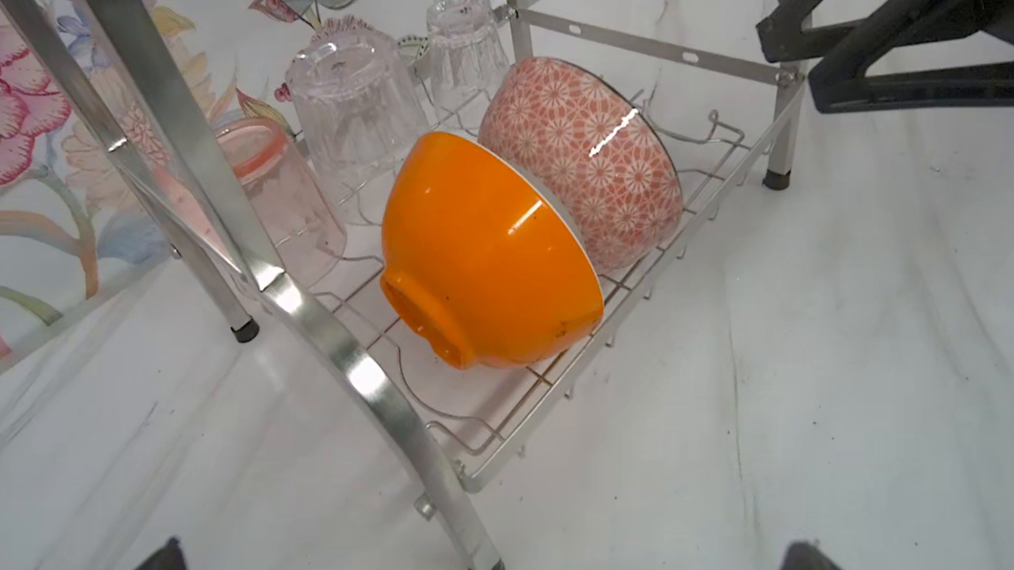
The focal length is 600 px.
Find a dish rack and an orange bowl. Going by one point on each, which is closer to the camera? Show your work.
Dish rack: pixel (371, 379), depth ~ 19.2 cm
Orange bowl: pixel (491, 259), depth ~ 23.5 cm
Compare the depths: 19.2 < 23.5
Answer: dish rack
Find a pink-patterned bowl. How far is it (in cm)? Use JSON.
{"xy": [592, 157], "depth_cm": 26.1}
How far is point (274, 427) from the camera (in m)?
0.355
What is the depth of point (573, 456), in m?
0.311
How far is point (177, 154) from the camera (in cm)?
17.6
